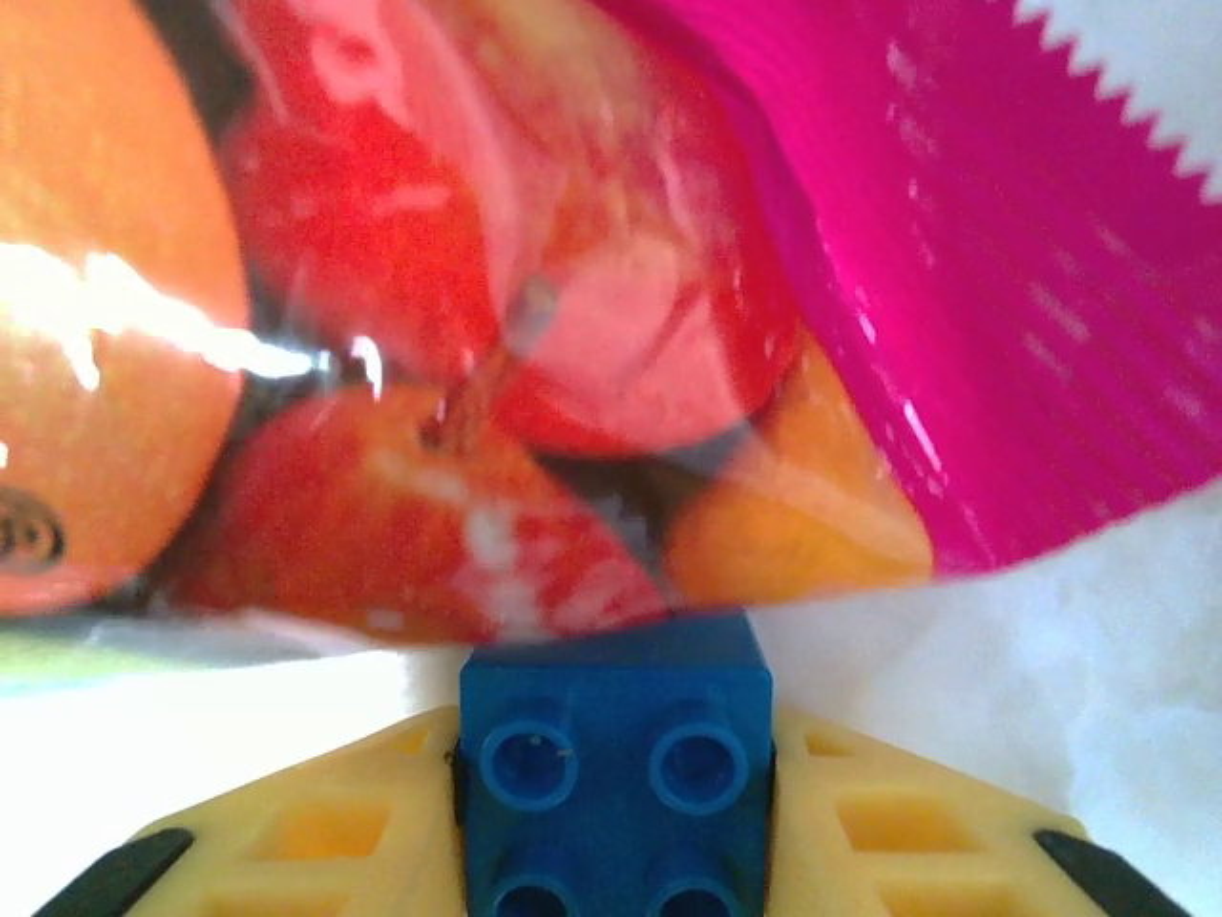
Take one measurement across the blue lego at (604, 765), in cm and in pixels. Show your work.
Real span ≈ 3.2 cm
Edge pixels: (459, 765), (772, 765)
Span in the image = 772 - 459 = 313 px
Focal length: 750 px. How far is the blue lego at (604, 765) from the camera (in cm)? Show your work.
Distance = focal length × real span / span in the image = 750 × 3.2 / 313 = 7.7 cm
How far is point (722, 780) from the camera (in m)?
0.07
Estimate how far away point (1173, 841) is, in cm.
9.4
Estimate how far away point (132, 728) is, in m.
0.10
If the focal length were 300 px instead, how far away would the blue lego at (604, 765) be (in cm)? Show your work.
Distance = focal length × real span / span in the image = 300 × 3.2 / 313 = 3.1 cm
